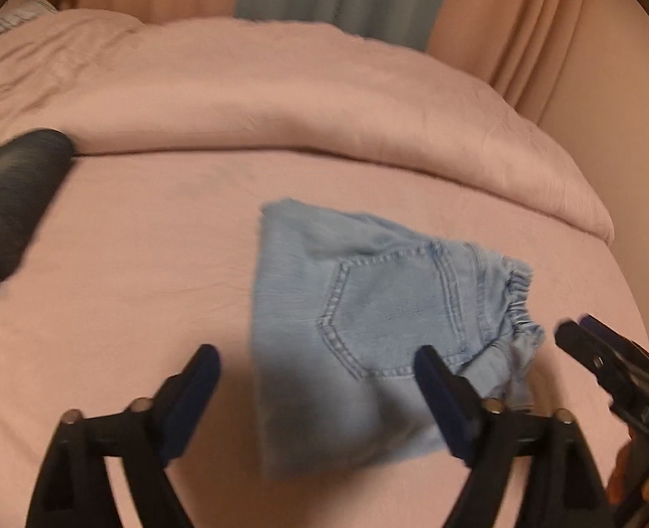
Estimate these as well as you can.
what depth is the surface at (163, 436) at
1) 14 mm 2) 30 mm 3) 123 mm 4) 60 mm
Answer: 4
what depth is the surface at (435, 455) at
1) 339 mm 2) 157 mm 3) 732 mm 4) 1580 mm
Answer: 2
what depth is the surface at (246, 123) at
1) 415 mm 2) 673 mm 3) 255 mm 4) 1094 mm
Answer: 3
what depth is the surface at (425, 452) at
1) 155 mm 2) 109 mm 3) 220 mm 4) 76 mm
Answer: 1
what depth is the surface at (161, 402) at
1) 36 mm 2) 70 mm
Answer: 2
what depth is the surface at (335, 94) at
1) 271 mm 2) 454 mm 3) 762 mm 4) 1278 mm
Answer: 1
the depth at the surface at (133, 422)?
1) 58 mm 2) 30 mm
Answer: 1
